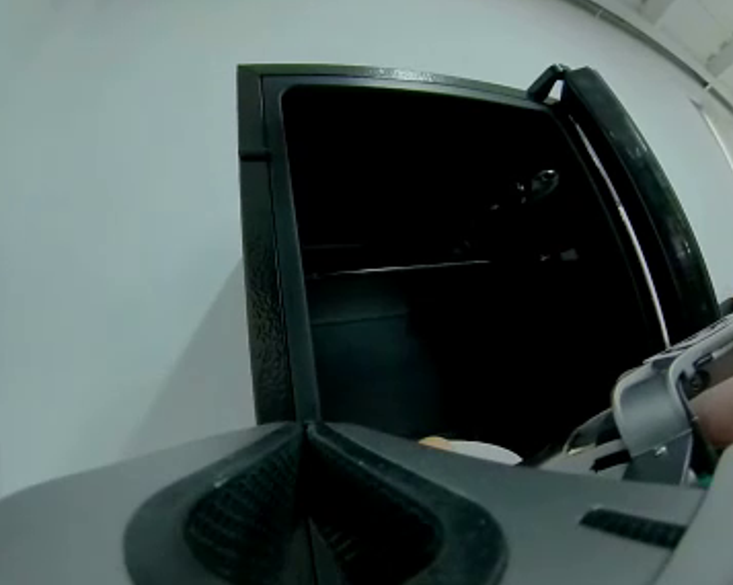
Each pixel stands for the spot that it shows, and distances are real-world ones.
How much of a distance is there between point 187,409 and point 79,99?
0.83 m

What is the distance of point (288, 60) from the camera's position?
683 millimetres

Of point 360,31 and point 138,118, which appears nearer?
point 138,118

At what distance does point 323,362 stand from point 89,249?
51.8 centimetres

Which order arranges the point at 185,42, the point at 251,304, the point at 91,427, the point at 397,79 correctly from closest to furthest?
the point at 251,304 < the point at 397,79 < the point at 91,427 < the point at 185,42

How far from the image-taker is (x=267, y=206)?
174 millimetres

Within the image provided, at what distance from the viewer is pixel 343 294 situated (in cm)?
52.8

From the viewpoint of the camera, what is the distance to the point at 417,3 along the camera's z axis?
91.8cm

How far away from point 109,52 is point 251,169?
96.1 cm

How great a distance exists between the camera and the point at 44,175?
1.470 ft

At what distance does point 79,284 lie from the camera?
44.8cm

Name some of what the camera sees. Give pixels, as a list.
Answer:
- fridge door (631,193)

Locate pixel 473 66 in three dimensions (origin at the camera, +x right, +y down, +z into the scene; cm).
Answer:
(37.3, -72.1, 86.5)

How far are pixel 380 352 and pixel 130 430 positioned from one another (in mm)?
462

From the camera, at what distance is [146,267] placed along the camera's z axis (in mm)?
492

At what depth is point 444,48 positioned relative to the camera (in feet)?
2.81

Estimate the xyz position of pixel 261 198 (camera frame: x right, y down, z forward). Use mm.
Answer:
(-62, -58, 174)

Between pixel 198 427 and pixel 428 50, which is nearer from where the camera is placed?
pixel 198 427
